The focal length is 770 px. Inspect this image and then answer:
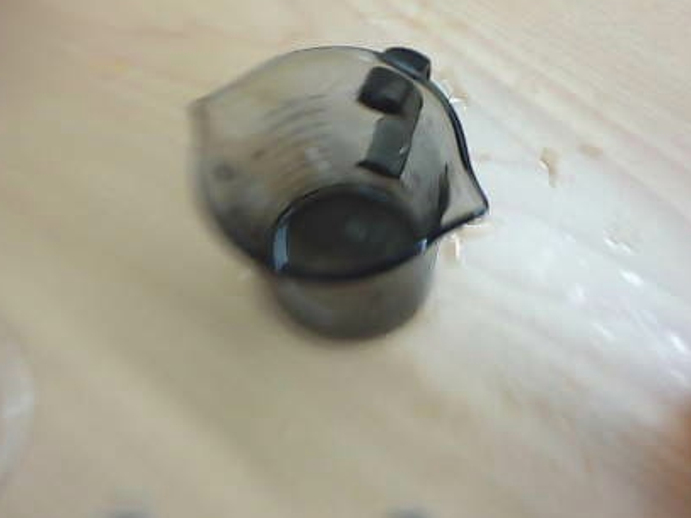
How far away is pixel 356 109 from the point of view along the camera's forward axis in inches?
7.74

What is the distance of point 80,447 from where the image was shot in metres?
0.21

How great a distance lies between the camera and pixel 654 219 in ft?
0.73

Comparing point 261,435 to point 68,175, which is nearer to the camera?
point 261,435

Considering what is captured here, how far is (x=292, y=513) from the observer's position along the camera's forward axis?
0.20m

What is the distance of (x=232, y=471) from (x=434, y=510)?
0.173ft

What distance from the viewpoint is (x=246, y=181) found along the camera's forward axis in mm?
189

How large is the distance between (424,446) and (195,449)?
0.198 ft

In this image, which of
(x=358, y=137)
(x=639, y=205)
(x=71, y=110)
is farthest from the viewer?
(x=71, y=110)

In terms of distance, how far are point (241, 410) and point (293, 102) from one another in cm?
8.4

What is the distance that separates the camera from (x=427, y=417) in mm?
206

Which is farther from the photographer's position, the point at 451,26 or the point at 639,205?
the point at 451,26

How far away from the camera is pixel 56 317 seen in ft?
0.72

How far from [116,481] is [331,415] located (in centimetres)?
5.9

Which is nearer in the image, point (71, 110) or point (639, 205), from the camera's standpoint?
point (639, 205)

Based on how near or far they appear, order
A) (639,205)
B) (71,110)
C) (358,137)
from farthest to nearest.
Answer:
1. (71,110)
2. (639,205)
3. (358,137)

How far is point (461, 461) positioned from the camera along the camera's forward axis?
20.2 cm

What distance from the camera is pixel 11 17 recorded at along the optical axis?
25.9cm

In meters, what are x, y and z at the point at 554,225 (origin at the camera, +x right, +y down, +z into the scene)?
(0.061, -0.010, 0.224)

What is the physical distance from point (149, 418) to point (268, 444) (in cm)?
3.3

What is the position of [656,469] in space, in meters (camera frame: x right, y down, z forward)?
(0.079, 0.053, 0.199)

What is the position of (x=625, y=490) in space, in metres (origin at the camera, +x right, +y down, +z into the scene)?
(0.070, 0.058, 0.197)

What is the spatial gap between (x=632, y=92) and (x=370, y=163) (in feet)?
0.29
